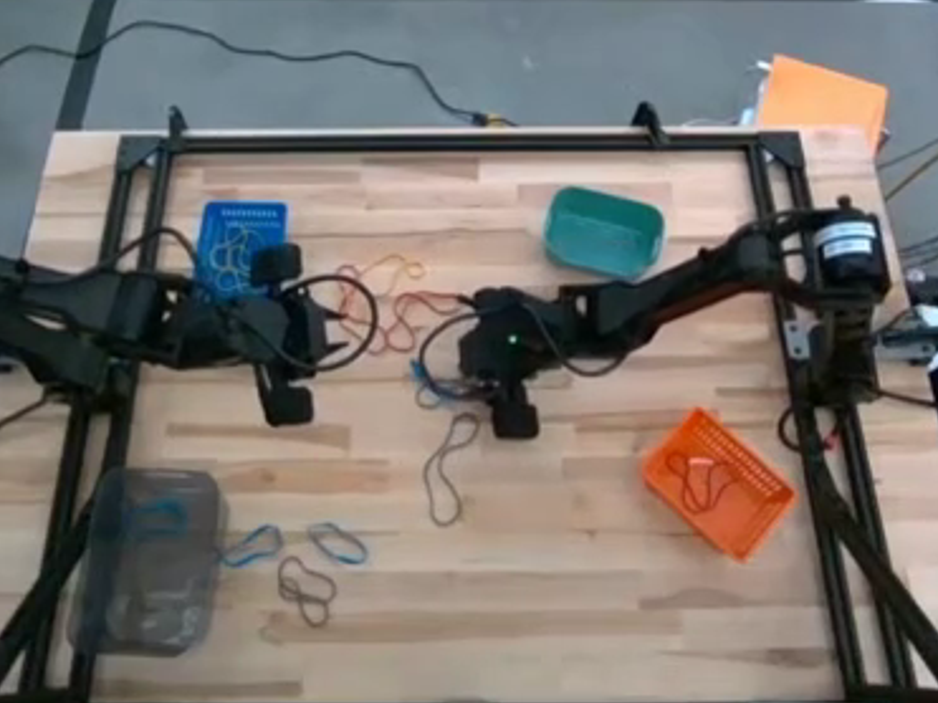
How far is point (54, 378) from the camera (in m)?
0.883
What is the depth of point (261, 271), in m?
0.851
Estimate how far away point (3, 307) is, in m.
0.709
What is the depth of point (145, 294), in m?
0.724
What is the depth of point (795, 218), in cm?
73.0
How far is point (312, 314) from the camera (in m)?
0.782
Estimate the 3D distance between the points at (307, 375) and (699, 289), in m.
0.402
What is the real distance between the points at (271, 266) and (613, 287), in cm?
36.1
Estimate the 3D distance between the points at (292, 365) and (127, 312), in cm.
18.3
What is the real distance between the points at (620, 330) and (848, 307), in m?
0.219
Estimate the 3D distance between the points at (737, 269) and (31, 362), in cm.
73.8
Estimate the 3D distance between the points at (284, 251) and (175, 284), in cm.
12.8
